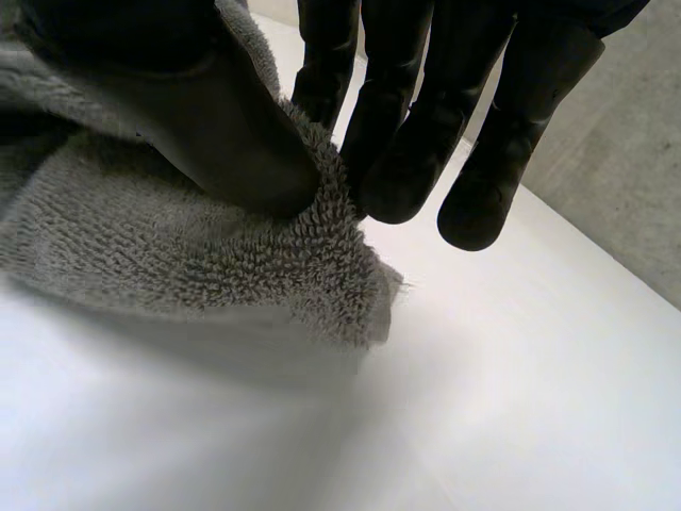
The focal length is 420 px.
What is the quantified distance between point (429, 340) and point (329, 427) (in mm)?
103

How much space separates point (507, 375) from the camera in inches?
10.85

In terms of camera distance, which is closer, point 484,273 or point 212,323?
point 212,323

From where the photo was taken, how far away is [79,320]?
17.2cm

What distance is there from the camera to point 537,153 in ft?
2.168

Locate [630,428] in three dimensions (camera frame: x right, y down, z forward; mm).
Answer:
(209, 126, 296)

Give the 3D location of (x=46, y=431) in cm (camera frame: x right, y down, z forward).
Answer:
(-9.8, 6.1, 14.0)

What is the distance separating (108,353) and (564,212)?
25.87 inches

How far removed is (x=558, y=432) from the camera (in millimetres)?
256

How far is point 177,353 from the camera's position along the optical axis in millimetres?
180

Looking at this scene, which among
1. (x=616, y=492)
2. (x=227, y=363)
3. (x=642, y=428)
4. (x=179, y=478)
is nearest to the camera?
(x=179, y=478)

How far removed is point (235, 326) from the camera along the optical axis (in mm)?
204

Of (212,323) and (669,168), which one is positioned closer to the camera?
(212,323)

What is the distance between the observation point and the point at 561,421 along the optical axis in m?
0.266

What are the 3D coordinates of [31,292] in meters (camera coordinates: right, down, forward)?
(-0.127, 0.017, 0.172)

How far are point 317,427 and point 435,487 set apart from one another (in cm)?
6.2

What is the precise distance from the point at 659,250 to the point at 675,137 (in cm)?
14.8

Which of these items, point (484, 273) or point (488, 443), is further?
point (484, 273)

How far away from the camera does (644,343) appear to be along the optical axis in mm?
422

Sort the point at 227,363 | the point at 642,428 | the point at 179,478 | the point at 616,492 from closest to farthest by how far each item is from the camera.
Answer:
1. the point at 179,478
2. the point at 227,363
3. the point at 616,492
4. the point at 642,428

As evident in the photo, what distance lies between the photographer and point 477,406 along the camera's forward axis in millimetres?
241

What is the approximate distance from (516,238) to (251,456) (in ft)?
1.352

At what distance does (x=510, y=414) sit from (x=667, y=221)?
47.4 centimetres
